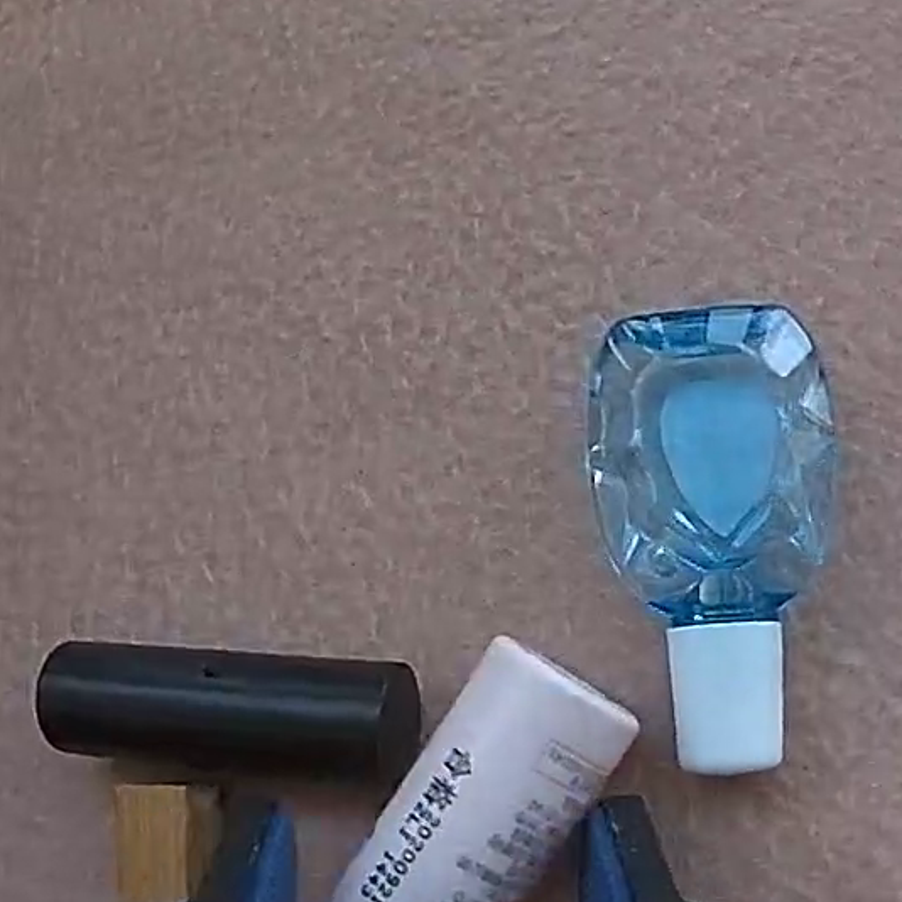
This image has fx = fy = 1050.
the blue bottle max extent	6cm.
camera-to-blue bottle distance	12cm.
